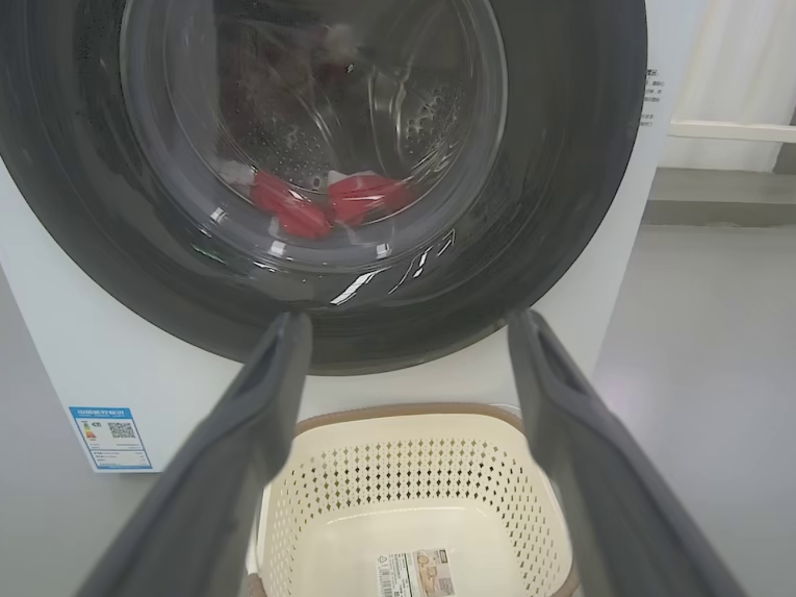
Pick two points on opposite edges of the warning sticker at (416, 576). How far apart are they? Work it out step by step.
Physical span ~ 7.7 cm
Endpoints: (377, 582), (451, 572)
Span in pixels = sqrt((451 - 377)**2 + (582 - 572)**2) = 75 px
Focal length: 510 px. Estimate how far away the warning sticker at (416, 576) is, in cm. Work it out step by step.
Distance from the camera = focal length * physical span / span in pixels = 510 * 7.7 / 75 = 52.4 cm
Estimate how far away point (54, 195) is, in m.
0.386
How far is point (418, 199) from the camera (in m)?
0.484
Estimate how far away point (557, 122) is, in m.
0.377
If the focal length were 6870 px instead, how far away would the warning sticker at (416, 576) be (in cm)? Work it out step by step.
Distance from the camera = focal length * physical span / span in pixels = 6870 * 7.7 / 75 = 705.3 cm
